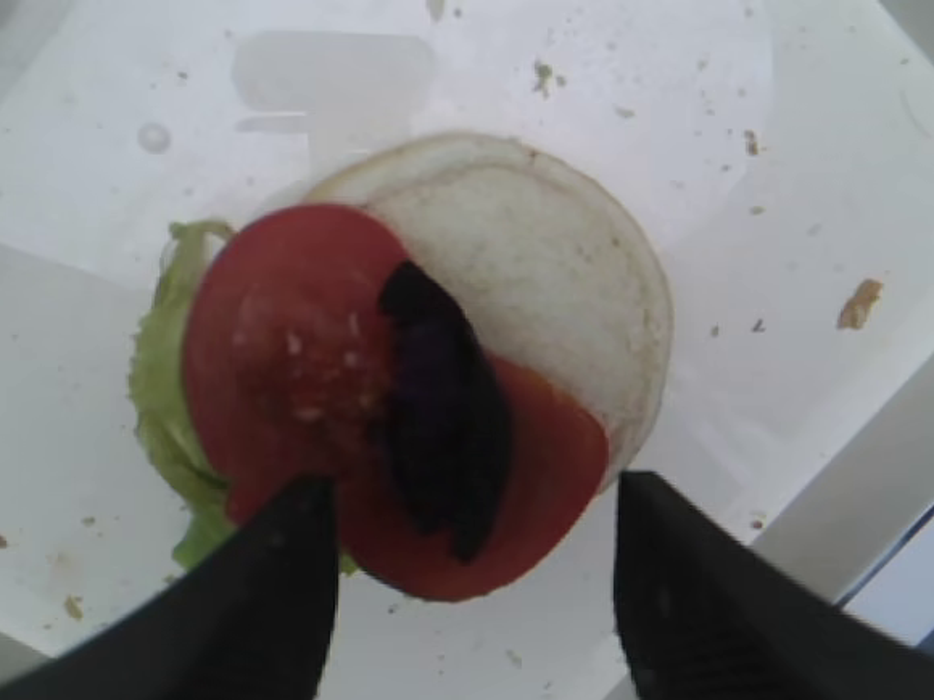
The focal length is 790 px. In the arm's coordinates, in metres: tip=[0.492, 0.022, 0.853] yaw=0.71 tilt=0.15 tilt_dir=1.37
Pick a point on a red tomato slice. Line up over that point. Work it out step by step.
Red tomato slice: pixel (287, 369)
Spot straight below the gripper: (463, 474)
Offset right in the picture ≈ -0.030 m
Offset up in the picture ≈ 0.017 m
Picture right, in the arm's axes = (cos(yaw), sin(yaw)) = (cos(0.71), sin(0.71)) = (0.758, 0.652)
Picture up, in the arm's axes = (-sin(yaw), cos(yaw)) = (-0.652, 0.758)
Move = offset right * picture right + offset up * picture up = -0.030 * (0.758, 0.652) + 0.017 * (-0.652, 0.758) = (-0.034, -0.007) m
New position = tip + move = (0.492, 0.022) + (-0.034, -0.007) = (0.458, 0.015) m
Length of the move = sqrt((-0.034)^2 + (-0.007)^2) = 0.035 m
Lined up before moving (within 0.02 m)? 0.035 >= 0.02, so no
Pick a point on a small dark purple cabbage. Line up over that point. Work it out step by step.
Small dark purple cabbage: pixel (446, 415)
Spot straight below the gripper: (463, 474)
Offset right in the picture ≈ -0.003 m
Offset up in the picture ≈ 0.010 m
Picture right, in the arm's axes = (cos(yaw), sin(yaw)) = (cos(0.71), sin(0.71)) = (0.758, 0.652)
Picture up, in the arm's axes = (-sin(yaw), cos(yaw)) = (-0.652, 0.758)
Move = offset right * picture right + offset up * picture up = -0.003 * (0.758, 0.652) + 0.010 * (-0.652, 0.758) = (-0.009, 0.006) m
New position = tip + move = (0.492, 0.022) + (-0.009, 0.006) = (0.483, 0.028) m
Length of the move = sqrt((-0.009)^2 + 0.006^2) = 0.011 m
Lined up before moving (within 0.02 m)? 0.011 < 0.02, so yes
